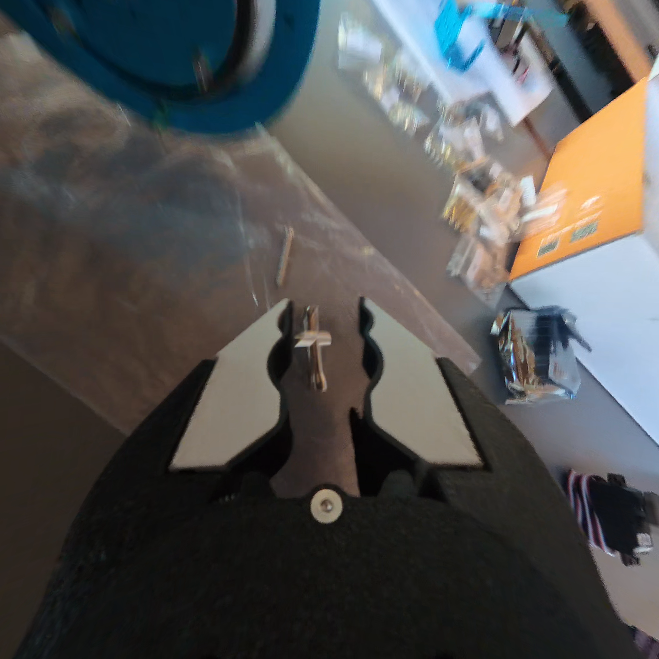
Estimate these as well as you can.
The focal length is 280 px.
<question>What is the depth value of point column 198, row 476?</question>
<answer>0.060 m</answer>
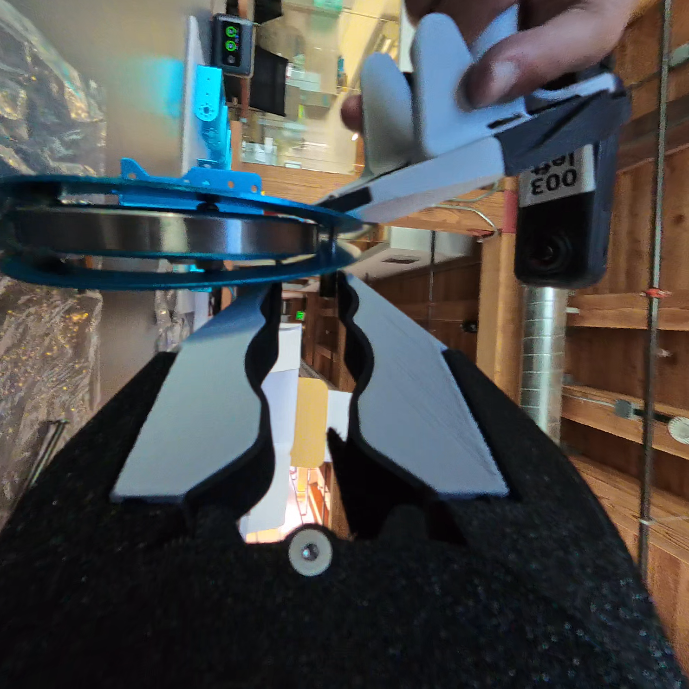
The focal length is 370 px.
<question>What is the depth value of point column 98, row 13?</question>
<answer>0.156 m</answer>
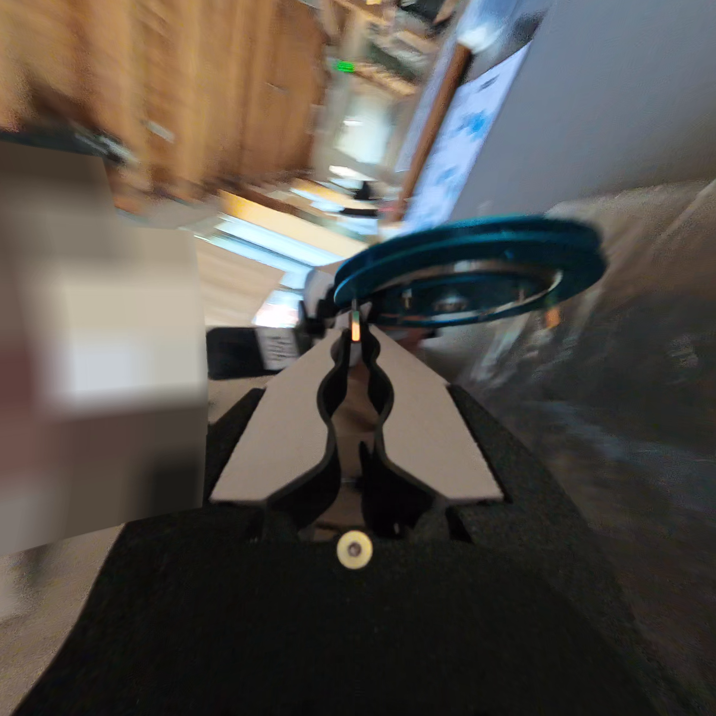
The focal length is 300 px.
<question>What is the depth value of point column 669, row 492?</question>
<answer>0.106 m</answer>
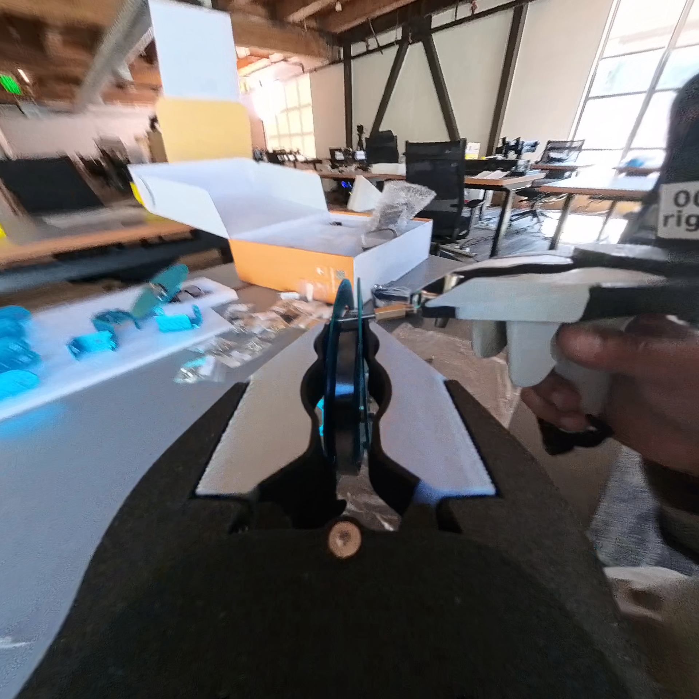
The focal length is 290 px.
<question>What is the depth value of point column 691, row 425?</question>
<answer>0.146 m</answer>
